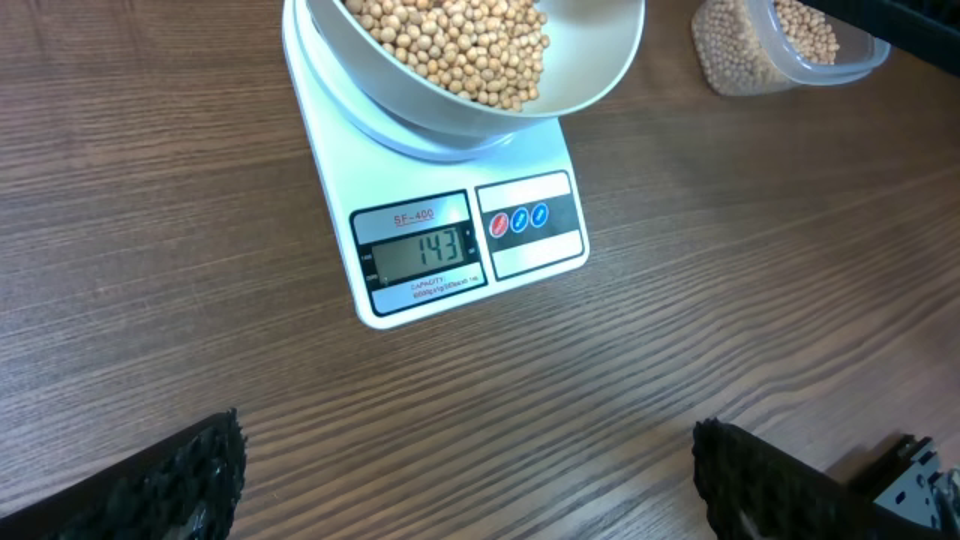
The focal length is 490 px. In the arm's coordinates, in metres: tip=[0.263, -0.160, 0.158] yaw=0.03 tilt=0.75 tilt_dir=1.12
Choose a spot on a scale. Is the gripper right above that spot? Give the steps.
Scale: at (458, 212)
Where the gripper would land: (345, 393)
Error right in the picture: about 0.051 m
Error up in the picture: about 0.099 m
Picture right, in the arm's axes = (cos(yaw), sin(yaw)) = (cos(0.03), sin(0.03)) = (1.000, 0.030)
Picture up, in the arm's axes = (-sin(yaw), cos(yaw)) = (-0.030, 1.000)
Move = error right * picture right + error up * picture up = 0.051 * (1.000, 0.030) + 0.099 * (-0.030, 1.000) = (0.048, 0.101) m
Goal = tip + move = (0.263, -0.160) + (0.048, 0.101) = (0.311, -0.059) m
Length of the move = sqrt(0.048^2 + 0.101^2) = 0.112 m
Lined up (within 0.02 m)? 0.112 >= 0.02, so no
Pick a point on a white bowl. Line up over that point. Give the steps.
White bowl: at (594, 27)
Where the gripper would land: (345, 393)
Error right in the picture: about 0.106 m
Error up in the picture: about 0.193 m
Picture right, in the arm's axes = (cos(yaw), sin(yaw)) = (cos(0.03), sin(0.03)) = (1.000, 0.030)
Picture up, in the arm's axes = (-sin(yaw), cos(yaw)) = (-0.030, 1.000)
Move = error right * picture right + error up * picture up = 0.106 * (1.000, 0.030) + 0.193 * (-0.030, 1.000) = (0.100, 0.196) m
Goal = tip + move = (0.263, -0.160) + (0.100, 0.196) = (0.363, 0.036) m
Length of the move = sqrt(0.100^2 + 0.196^2) = 0.220 m
Lined up before moving (within 0.02 m)? 0.220 >= 0.02, so no
